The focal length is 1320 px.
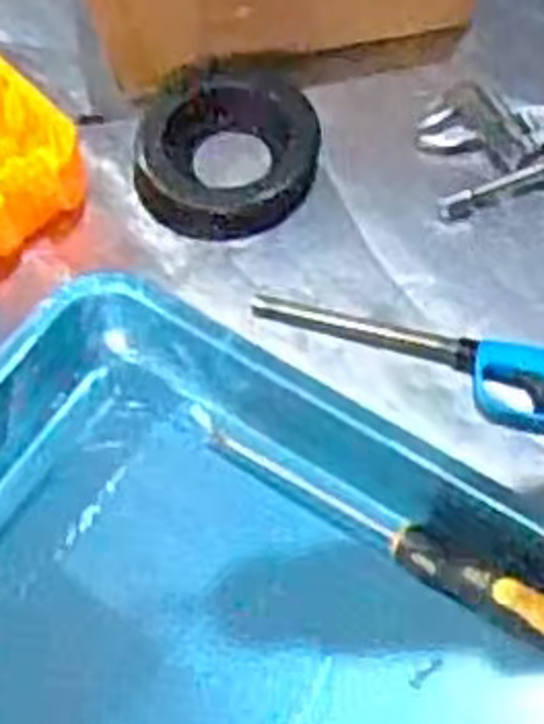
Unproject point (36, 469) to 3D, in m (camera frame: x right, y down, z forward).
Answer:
(-0.125, 0.057, 0.730)

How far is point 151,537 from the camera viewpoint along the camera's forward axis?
0.72 metres

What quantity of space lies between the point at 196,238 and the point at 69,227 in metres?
0.07

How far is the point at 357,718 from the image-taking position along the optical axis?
2.187ft

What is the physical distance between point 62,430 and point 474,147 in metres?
0.30

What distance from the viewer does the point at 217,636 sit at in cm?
68.7

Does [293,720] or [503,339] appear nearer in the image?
[293,720]

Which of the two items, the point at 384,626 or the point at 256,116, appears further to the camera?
the point at 256,116

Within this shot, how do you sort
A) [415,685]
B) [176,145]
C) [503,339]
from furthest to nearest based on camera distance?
[176,145], [503,339], [415,685]

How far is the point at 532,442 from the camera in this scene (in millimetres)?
712

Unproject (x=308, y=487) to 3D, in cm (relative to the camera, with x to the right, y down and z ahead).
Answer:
(2.0, 6.7, 71.4)

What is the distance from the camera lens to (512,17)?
0.84m

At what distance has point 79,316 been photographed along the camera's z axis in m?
0.73

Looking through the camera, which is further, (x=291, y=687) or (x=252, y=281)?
(x=252, y=281)

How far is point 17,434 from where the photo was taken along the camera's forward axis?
2.380 ft

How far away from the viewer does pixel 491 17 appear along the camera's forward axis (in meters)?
0.84

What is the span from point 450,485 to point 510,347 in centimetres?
10.6

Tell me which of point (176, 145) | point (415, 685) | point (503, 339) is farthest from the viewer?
point (176, 145)

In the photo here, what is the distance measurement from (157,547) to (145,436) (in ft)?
0.20

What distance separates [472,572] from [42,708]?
0.733ft

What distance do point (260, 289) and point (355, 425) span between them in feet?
0.42

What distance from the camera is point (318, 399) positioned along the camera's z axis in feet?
2.27

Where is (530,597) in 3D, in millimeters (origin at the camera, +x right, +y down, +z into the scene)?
(126, 114, 642)
